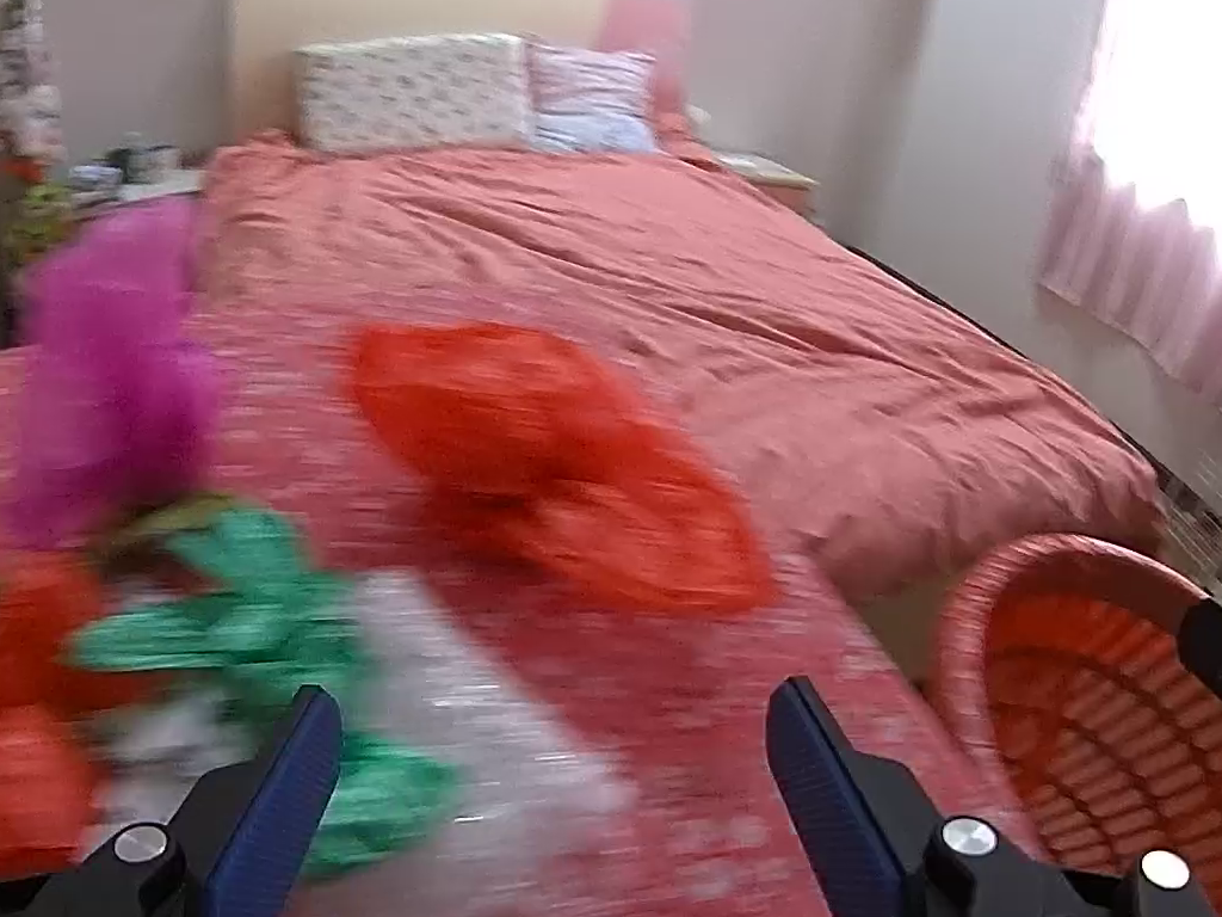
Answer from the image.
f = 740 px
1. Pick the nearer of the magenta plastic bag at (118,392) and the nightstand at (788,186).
The magenta plastic bag
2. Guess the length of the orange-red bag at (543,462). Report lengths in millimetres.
161 mm
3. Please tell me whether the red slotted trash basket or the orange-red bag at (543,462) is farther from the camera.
The red slotted trash basket
